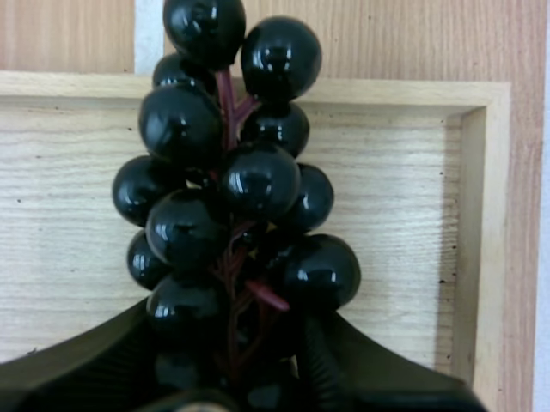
Can you tell how far point column 151, row 59 is from the camera? (Unit: cm)
Answer: 13.3 centimetres
From the camera's viewpoint, is point column 363, row 238 closer in than point column 234, row 201?
Answer: no
Distance, point column 68, row 41 to point column 151, row 59? (Unit: cm)
Answer: 3.5 centimetres
how far away is point column 234, row 201 from point column 363, row 238
(Unit: cm)
Answer: 6.2 centimetres
